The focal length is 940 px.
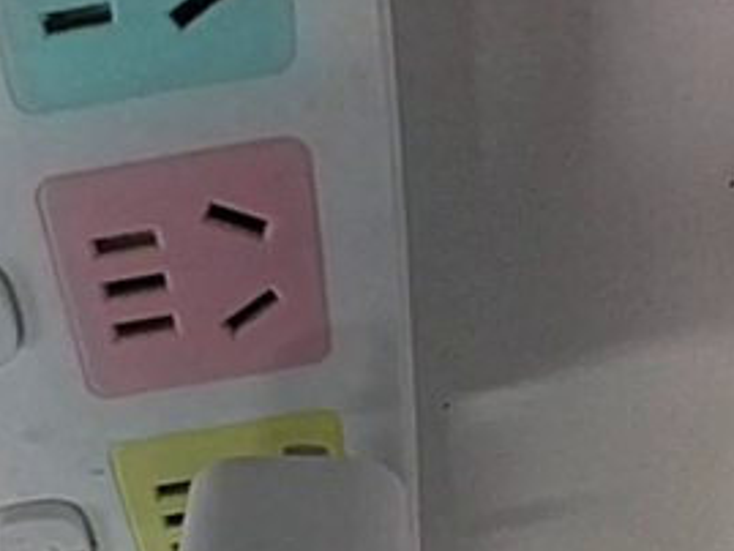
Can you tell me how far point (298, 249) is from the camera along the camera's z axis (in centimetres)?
11.9

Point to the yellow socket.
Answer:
(249, 448)

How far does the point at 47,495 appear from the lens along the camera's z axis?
13.0cm

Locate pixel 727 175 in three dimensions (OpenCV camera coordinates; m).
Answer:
(0.067, -0.018, 0.166)

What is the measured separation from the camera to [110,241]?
11.2 cm

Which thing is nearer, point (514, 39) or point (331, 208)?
point (331, 208)

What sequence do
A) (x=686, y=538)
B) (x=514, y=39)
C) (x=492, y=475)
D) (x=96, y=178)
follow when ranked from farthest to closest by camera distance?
(x=686, y=538)
(x=492, y=475)
(x=514, y=39)
(x=96, y=178)

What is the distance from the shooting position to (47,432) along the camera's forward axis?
124 millimetres

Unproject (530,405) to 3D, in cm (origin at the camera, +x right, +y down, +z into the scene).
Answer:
(3.2, 2.5, 18.2)

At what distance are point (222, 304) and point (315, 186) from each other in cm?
2.0

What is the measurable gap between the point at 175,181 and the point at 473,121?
0.06 metres

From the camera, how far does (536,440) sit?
187 millimetres

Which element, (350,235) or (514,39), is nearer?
(350,235)

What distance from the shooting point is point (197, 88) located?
106mm

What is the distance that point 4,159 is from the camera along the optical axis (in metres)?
0.10

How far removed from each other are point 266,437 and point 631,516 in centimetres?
11.1

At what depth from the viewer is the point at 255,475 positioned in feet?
0.35
